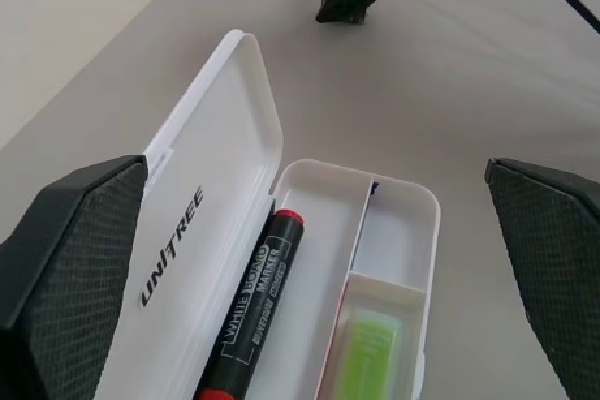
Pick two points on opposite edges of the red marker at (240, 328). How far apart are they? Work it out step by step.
Physical size ≈ 1.8 cm
Endpoints: (225, 323), (265, 338)
Size in pixels = √((265 − 225)² + (338 − 323)²) = 43 px
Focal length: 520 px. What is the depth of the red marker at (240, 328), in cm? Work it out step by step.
Distance = focal length × physical size / size in pixels = 520 × 1.8 / 43 = 21.8 cm
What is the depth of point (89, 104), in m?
0.307
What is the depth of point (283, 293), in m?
0.233
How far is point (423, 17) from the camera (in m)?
0.363
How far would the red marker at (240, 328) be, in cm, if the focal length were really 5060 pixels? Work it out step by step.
Distance = focal length × physical size / size in pixels = 5060 × 1.8 / 43 = 211.8 cm
